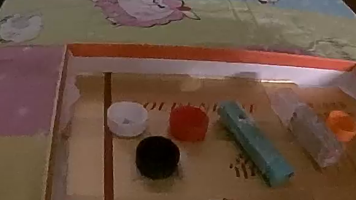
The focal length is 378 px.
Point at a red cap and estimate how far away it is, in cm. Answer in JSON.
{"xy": [189, 123], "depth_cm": 28.3}
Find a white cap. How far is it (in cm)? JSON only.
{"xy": [127, 118], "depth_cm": 28.2}
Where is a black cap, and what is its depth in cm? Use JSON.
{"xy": [158, 156], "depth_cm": 25.6}
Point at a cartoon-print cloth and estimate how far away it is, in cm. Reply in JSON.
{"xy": [5, 171], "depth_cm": 24.9}
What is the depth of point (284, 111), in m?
0.314
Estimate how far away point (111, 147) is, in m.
0.272
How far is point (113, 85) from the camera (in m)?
0.329
